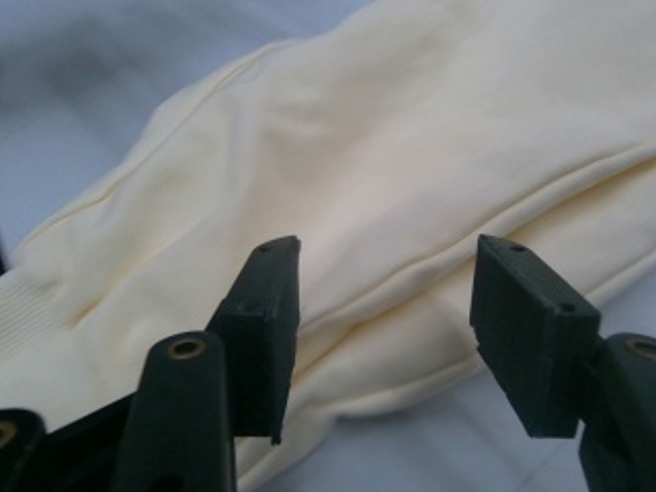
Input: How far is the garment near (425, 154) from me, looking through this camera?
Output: 162 millimetres.
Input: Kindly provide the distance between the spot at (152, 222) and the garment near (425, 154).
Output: 108 millimetres.
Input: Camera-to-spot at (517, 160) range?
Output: 143 millimetres.
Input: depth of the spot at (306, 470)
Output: 138 millimetres.
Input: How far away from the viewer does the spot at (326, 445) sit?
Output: 140 millimetres.
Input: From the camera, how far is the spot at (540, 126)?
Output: 154 millimetres.
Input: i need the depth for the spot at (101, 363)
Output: 167 millimetres.
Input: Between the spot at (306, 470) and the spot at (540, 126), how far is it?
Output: 140 millimetres.
